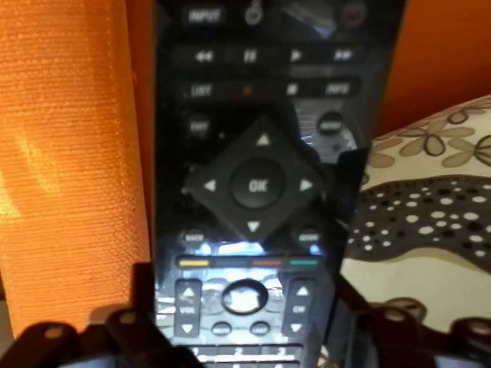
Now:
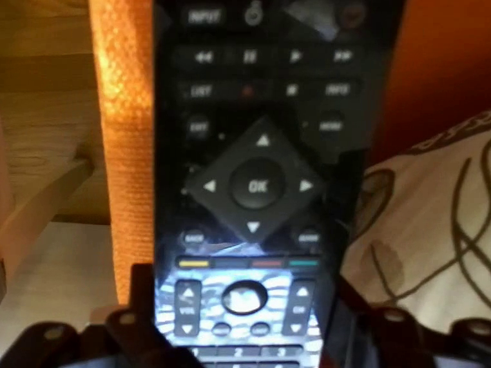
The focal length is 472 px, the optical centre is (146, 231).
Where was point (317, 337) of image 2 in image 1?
moved
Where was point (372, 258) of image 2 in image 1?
hidden
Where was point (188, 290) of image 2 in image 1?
moved
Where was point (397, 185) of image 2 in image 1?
hidden
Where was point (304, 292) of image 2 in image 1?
moved
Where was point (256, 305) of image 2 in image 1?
moved
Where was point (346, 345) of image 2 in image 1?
on the gripper
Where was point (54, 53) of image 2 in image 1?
out of view
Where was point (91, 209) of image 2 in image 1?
hidden
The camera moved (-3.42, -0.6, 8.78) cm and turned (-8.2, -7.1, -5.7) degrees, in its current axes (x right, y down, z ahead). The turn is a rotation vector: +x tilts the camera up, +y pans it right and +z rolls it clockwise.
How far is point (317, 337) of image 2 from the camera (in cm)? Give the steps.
In image 1: it moved, so can't triangulate
Depth by eye ≈ 15.0 cm
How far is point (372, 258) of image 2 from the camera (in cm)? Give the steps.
In image 1: hidden, so can't triangulate
Depth by eye ≈ 25.3 cm
